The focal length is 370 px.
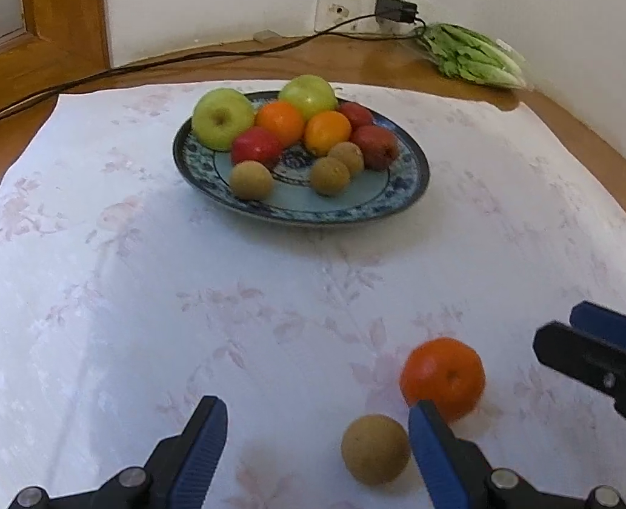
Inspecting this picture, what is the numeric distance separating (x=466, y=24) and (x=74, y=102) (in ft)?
2.652

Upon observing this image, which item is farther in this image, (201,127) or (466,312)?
(201,127)

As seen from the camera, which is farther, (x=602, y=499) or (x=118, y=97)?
(x=118, y=97)

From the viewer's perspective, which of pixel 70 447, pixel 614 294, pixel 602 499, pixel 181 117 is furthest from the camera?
pixel 181 117

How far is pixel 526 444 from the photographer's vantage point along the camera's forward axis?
0.141m

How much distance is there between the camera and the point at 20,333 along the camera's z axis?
14.3 centimetres

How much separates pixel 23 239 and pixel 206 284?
0.132 m

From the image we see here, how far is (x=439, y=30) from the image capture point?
1.711ft

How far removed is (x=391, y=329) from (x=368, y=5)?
2.043 feet

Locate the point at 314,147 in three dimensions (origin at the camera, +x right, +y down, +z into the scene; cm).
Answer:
(0.1, -7.3, 24.7)

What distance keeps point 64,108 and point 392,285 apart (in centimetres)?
37.4

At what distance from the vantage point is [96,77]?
37.6 cm

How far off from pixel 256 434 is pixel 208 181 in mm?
150

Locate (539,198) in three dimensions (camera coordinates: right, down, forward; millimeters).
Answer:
(202, -57, 291)

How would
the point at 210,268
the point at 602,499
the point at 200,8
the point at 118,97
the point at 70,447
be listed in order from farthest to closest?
1. the point at 200,8
2. the point at 118,97
3. the point at 210,268
4. the point at 70,447
5. the point at 602,499

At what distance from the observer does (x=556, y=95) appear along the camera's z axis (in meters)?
0.610

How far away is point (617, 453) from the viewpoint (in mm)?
138

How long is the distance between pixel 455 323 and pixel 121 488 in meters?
0.171

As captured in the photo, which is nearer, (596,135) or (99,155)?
(99,155)

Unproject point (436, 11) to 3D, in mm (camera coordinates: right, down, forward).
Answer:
(250, -524, 639)

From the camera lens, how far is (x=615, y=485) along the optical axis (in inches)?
4.87

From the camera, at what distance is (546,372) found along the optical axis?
0.171 m

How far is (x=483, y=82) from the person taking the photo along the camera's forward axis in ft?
1.676
